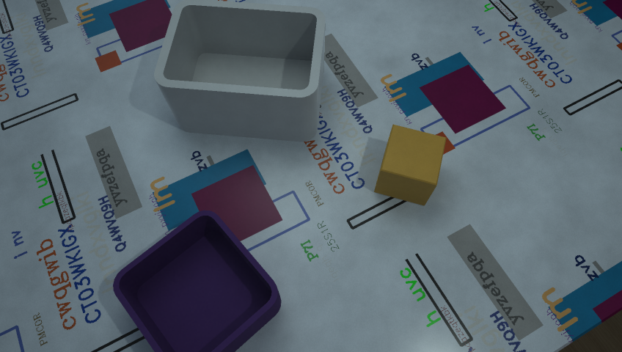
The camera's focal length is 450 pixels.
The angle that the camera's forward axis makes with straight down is 25°.
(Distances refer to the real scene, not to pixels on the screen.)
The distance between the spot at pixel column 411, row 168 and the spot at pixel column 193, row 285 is 205 millimetres.
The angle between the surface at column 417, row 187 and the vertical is 0°.
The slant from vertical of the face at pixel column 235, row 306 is 90°.
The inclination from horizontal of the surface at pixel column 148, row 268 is 90°.
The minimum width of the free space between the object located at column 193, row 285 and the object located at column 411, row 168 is 123 millimetres.
